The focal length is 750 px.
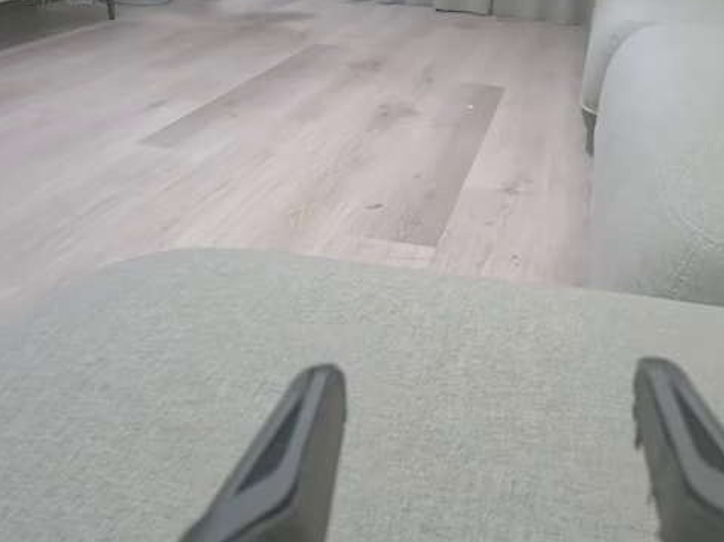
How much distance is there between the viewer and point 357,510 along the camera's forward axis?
0.885 ft

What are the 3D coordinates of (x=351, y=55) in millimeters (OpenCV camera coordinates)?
(-29, -753, 2697)

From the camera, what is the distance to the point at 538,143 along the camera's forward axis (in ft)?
6.25

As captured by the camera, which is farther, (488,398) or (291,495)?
(488,398)

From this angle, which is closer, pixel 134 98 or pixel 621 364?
pixel 621 364

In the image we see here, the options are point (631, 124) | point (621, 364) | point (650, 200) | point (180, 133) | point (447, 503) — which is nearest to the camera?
point (447, 503)

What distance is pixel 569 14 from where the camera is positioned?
11.795 feet

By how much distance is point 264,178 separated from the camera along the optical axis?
63.41 inches

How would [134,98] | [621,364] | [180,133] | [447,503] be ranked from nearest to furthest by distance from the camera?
1. [447,503]
2. [621,364]
3. [180,133]
4. [134,98]

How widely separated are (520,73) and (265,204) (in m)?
1.44

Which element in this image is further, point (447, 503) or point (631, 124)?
point (631, 124)

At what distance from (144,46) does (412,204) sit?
59.44 inches

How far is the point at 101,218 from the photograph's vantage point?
1.41 metres

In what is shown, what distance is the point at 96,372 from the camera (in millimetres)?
365

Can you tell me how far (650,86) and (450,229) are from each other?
473 millimetres

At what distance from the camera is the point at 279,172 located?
1.63 metres

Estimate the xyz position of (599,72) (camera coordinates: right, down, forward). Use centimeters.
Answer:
(57.2, -48.3, 176.4)

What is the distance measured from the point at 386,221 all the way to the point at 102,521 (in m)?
1.18

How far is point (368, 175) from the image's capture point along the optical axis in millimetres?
1636

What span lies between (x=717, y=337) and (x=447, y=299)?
0.15m

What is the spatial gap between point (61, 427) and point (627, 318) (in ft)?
0.94

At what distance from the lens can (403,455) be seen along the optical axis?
11.59 inches

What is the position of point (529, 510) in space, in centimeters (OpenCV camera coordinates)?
(6.1, 8.9, 26.4)
